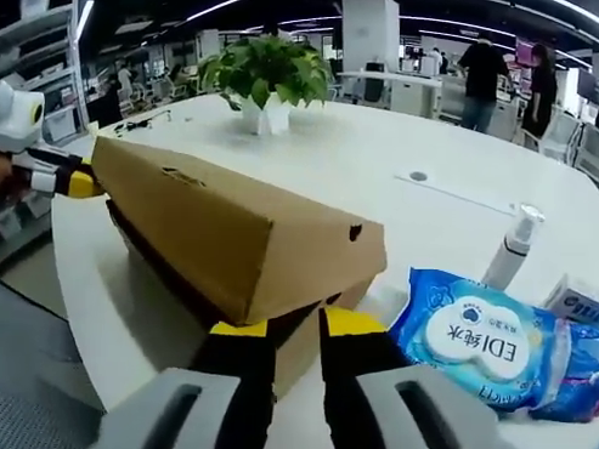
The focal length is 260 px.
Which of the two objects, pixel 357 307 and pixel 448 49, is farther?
pixel 448 49

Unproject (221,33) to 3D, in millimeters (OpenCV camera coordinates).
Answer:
(-2074, -4985, 5127)

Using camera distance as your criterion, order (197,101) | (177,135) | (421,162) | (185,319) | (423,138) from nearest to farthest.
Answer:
1. (185,319)
2. (421,162)
3. (423,138)
4. (177,135)
5. (197,101)

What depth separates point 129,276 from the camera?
28.0cm

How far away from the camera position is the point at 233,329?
9.0 centimetres

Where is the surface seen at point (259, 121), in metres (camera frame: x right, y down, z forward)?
(-0.115, -0.291, 0.682)

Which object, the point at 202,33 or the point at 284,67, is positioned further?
the point at 202,33

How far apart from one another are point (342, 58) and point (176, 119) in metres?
4.98

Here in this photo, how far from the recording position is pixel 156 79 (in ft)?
15.53

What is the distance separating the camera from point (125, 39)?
12.901 ft

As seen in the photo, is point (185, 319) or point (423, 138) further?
point (423, 138)

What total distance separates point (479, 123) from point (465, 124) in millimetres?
164

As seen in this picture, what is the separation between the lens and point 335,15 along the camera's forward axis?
4344 mm

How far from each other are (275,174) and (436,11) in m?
6.51

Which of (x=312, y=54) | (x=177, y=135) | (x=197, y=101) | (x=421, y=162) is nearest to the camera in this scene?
(x=421, y=162)

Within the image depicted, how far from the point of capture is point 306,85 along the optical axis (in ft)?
2.01

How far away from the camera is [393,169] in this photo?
50.3 cm

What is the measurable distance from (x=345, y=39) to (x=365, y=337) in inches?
231.03

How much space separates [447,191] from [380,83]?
169.88 inches

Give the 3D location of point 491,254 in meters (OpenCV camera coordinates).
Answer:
(0.271, 0.050, 0.287)

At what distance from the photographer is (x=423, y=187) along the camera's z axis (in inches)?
17.34

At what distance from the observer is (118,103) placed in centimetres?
199.0

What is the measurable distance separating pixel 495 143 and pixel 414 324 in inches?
33.31
